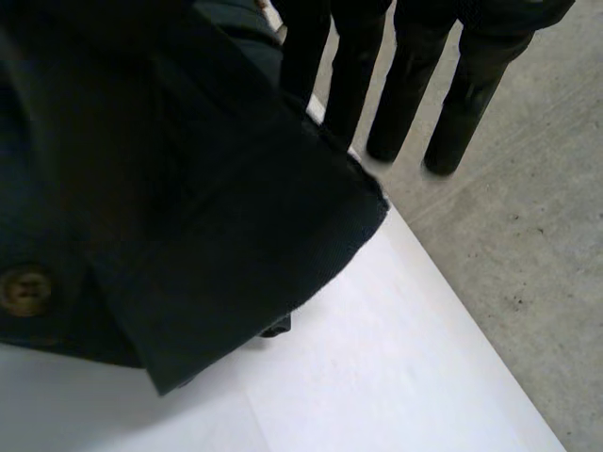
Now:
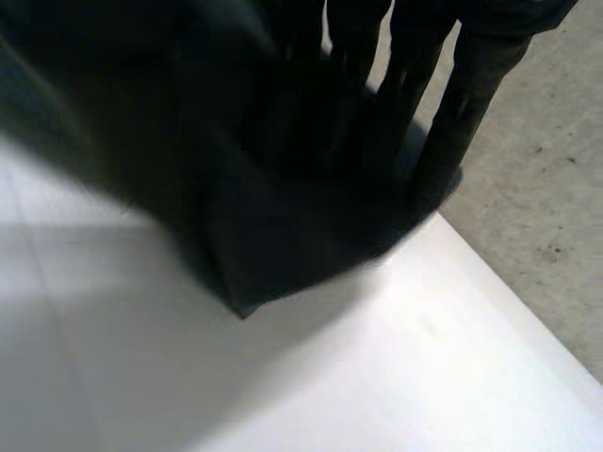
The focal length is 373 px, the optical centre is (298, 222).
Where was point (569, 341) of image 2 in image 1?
[519, 375]
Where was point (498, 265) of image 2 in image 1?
[472, 306]
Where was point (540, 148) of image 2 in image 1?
[517, 216]
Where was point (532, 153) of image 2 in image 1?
[511, 220]
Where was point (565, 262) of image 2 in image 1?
[525, 312]
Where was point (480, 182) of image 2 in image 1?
[466, 235]
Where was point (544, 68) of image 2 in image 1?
[529, 150]
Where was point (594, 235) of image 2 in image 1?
[549, 294]
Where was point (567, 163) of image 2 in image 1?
[537, 232]
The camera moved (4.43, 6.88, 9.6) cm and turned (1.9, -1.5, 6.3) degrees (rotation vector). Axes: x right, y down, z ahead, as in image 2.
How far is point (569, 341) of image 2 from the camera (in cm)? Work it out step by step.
Same point in image 1: (519, 375)
Lens distortion: small
With the camera's turn undone = (519, 375) rotated by (-1.9, 1.5, -6.3) degrees = (552, 366)
Shift in y = 366 - 341 = 25 px
Pixels from centre = 366 - 222 = 144 px
Depth = (focal length * move down - pixels from centre * move ahead) / shift = (373 * 6.88 - 144 * 9.6) / 25 = (2566.24 - 1382.4) / 25 = 1183.84 / 25 = 47.4 cm
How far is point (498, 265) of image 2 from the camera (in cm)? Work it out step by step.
Same point in image 1: (472, 306)
Lens distortion: small
With the camera's turn undone = (472, 306) rotated by (-1.9, 1.5, -6.3) degrees = (494, 300)
Shift in y = 300 - 265 = 35 px
Pixels from centre = 300 - 222 = 78 px
Depth = (focal length * move down - pixels from centre * move ahead) / shift = (373 * 6.88 - 78 * 9.6) / 35 = (2566.24 - 748.8) / 35 = 1817.44 / 35 = 51.9 cm
